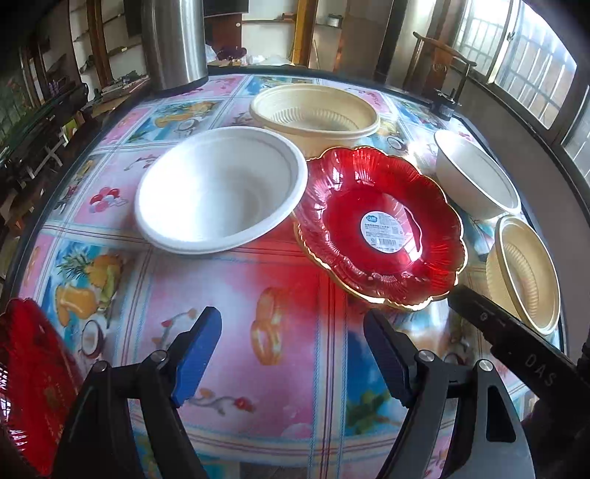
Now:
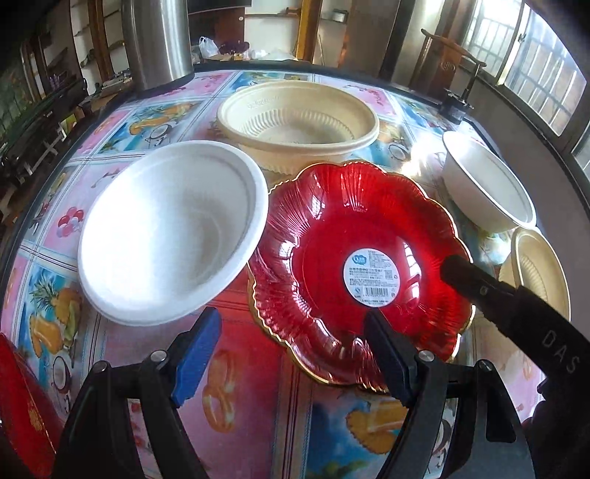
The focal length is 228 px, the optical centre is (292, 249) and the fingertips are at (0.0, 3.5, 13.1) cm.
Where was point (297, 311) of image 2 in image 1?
[330, 249]
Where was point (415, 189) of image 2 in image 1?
[411, 168]
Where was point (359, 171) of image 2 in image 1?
[367, 154]
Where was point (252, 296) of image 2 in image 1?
[298, 233]
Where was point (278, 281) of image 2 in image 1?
[316, 226]
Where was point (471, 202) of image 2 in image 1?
[460, 191]
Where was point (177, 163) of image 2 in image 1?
[221, 144]
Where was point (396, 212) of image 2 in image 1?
[398, 186]
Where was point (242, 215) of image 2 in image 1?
[285, 180]
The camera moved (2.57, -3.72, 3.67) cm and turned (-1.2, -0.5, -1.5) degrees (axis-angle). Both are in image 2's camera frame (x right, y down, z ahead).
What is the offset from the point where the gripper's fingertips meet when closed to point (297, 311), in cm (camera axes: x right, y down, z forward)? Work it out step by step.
Match in image 1: (330, 249)
Lens distortion: small
Without the rotation = (330, 249) rotated by (1.2, 0.5, 1.5) degrees = (332, 245)
Disparity in y = 245 - 311 = -66 px
Pixels from centre = 245 - 249 = -4 px
Depth = (focal length * move down - pixels from centre * move ahead) / disparity = (228 * (-3.72) - (-4) * 3.67) / (-66) = (-848.16 - (-14.68)) / (-66) = -833.48 / (-66) = 12.6 cm
Right of the camera = (x - centre x) * depth / focal length = (297 - 292) * 12.6 / 228 = 0.3 cm
Down from the camera = (y - centre y) * depth / focal length = (311 - 249) * 12.6 / 228 = 3.4 cm
From the fingertips = (right, down, depth) - fingertips = (0.3, 3.4, 12.6) - (0.0, 3.5, 13.1) = (0.3, -0.1, -0.5) cm
If I closed now, would that point be between the fingertips? yes
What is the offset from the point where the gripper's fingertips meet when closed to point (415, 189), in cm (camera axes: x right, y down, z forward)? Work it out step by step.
Match in image 1: (411, 168)
Lens distortion: too large to triangulate
Estimated depth: about 15.8 cm
Right of the camera: about 9.8 cm
Down from the camera: about -4.8 cm
From the fingertips = (right, down, depth) - fingertips = (9.8, -4.8, 15.8) - (0.0, 3.5, 13.1) = (9.8, -8.3, 2.7) cm
If I closed now, would that point be between the fingertips? no
